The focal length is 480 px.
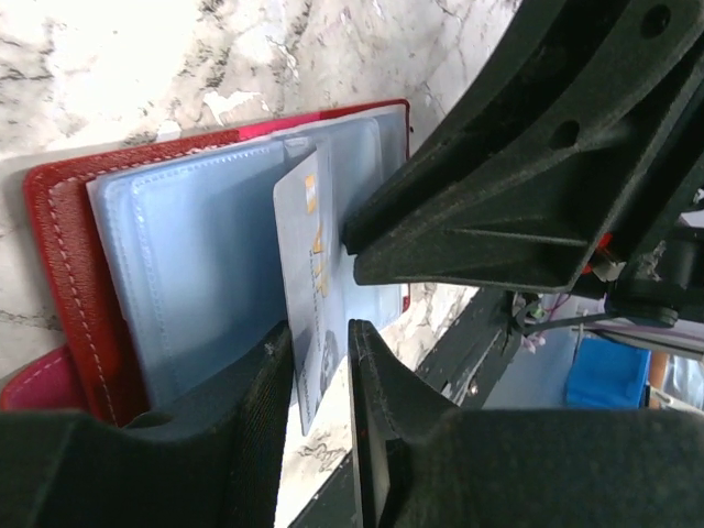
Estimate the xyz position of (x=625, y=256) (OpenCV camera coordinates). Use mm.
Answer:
(97, -3, 170)

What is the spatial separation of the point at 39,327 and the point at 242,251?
0.183ft

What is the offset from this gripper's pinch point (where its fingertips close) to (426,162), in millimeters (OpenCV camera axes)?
(36, -57, 22)

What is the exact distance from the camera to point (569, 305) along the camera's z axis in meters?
0.57

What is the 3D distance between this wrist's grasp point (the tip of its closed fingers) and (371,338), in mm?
31

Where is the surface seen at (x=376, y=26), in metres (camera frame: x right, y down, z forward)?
(0.010, -0.095, 0.191)

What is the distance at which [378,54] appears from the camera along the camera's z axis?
19.6cm

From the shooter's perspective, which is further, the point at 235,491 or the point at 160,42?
the point at 160,42

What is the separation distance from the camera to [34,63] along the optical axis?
0.314 ft

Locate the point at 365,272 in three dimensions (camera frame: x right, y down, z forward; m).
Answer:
(0.005, 0.003, 0.169)

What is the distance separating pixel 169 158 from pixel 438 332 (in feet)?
0.74

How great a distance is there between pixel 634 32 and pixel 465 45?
15.1 centimetres

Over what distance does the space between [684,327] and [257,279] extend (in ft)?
2.59

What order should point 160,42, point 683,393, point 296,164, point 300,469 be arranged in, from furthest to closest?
1. point 683,393
2. point 300,469
3. point 296,164
4. point 160,42

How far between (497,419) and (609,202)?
14.1cm

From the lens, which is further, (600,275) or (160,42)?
(600,275)

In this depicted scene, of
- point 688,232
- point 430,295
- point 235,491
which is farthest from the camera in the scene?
point 688,232

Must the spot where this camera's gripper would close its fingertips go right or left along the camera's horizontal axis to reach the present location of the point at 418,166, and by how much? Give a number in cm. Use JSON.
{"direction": "right", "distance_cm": 3.3}

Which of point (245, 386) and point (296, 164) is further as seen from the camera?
point (296, 164)

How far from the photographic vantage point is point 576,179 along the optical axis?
0.526 feet

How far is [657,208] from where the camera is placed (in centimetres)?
15.8

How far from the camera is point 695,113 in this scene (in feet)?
0.46

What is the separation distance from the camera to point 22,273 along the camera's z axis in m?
0.10

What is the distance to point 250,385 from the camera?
0.295 feet

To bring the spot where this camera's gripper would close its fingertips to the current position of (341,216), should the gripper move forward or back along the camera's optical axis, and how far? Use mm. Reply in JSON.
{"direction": "forward", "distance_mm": 33}

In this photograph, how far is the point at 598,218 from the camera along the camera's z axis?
0.514 ft
